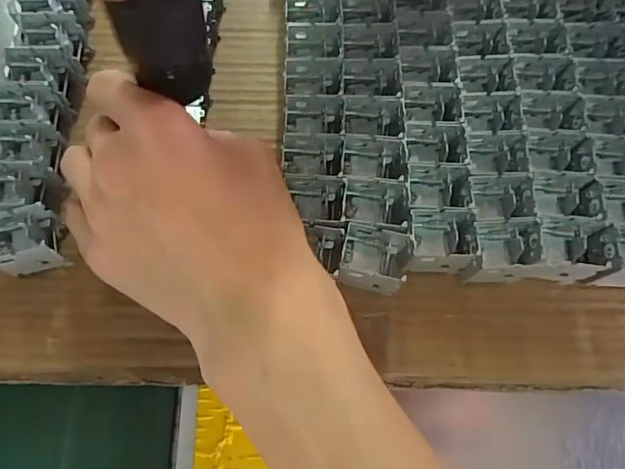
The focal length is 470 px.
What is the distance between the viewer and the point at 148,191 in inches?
6.64

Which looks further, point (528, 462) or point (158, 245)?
point (528, 462)

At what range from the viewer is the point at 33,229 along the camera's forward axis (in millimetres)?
218

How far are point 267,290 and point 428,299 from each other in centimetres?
11.3

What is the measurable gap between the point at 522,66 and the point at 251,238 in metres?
0.187

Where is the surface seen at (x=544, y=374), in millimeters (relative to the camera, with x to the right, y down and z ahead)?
(111, 67, 234)

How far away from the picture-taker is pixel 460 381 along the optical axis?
0.230 m

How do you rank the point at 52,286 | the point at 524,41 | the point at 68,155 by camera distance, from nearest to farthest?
1. the point at 68,155
2. the point at 52,286
3. the point at 524,41

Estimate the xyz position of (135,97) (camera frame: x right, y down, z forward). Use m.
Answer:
(-0.069, -0.053, 0.178)

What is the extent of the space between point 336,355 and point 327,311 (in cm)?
1.5

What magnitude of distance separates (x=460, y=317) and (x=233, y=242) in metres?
0.132

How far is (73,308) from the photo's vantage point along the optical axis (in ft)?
0.747

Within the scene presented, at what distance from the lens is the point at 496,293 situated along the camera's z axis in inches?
9.66

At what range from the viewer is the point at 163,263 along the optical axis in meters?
0.168

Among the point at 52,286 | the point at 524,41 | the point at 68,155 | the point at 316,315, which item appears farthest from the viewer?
the point at 524,41

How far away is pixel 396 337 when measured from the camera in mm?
235

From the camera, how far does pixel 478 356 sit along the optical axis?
23.5 centimetres

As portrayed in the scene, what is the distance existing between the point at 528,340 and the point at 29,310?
0.248m

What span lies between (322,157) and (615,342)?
0.170m

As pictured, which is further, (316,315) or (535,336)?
(535,336)

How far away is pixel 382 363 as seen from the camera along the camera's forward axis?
229mm

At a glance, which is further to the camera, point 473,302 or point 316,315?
point 473,302

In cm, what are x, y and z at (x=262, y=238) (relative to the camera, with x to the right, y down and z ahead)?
(-1.9, 0.2, 17.2)
